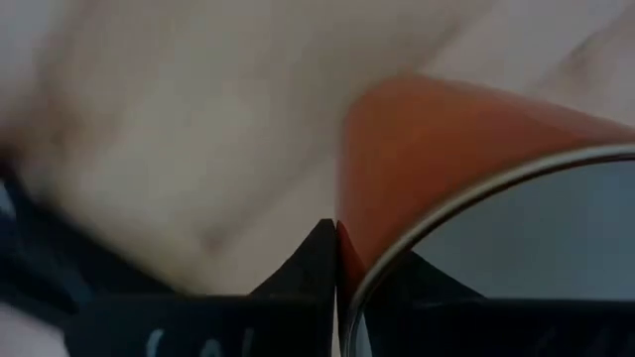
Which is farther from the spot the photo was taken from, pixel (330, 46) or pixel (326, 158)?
Pixel (326, 158).
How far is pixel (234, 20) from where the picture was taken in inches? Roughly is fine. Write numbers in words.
Six inches.
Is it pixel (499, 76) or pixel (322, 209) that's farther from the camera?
Pixel (322, 209).
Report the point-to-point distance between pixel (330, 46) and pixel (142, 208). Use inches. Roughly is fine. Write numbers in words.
Six inches.
